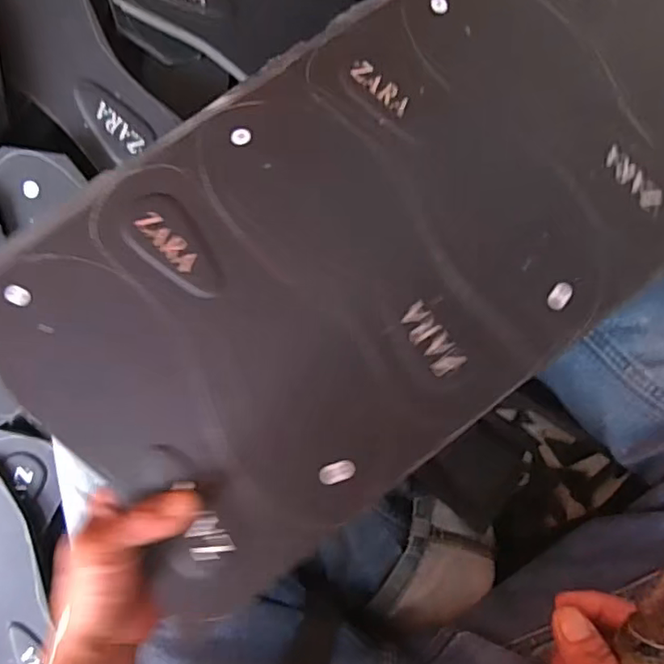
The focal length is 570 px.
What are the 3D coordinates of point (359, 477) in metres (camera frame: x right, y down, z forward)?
(0.014, 0.082, 0.316)

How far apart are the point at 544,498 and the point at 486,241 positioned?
0.848 feet

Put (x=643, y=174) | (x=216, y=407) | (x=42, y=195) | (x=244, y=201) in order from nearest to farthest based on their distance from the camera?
(x=216, y=407) < (x=244, y=201) < (x=643, y=174) < (x=42, y=195)

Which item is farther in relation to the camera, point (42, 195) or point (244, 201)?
point (42, 195)

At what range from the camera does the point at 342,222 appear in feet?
1.20

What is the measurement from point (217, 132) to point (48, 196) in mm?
167

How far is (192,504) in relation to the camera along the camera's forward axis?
0.31m

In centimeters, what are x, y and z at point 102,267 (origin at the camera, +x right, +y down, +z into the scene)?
(-14.4, -3.9, 34.6)

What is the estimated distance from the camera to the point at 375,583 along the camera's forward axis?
0.45 m

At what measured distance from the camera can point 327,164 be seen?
14.85 inches

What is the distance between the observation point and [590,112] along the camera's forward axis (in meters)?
0.41

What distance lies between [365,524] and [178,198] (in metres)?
0.28

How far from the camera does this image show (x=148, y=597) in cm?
30.3

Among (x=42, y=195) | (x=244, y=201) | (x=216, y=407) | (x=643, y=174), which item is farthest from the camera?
(x=42, y=195)

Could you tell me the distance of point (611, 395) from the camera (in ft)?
1.34

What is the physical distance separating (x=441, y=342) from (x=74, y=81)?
0.36 meters

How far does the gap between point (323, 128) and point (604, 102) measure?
192 mm

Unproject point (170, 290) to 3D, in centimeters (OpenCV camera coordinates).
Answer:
(-10.0, -2.4, 34.3)

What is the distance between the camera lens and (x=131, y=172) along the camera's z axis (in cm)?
35.8

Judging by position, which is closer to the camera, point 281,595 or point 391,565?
point 281,595

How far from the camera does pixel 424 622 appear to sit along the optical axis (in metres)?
0.45

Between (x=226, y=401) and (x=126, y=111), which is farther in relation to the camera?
(x=126, y=111)

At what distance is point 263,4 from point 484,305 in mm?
319
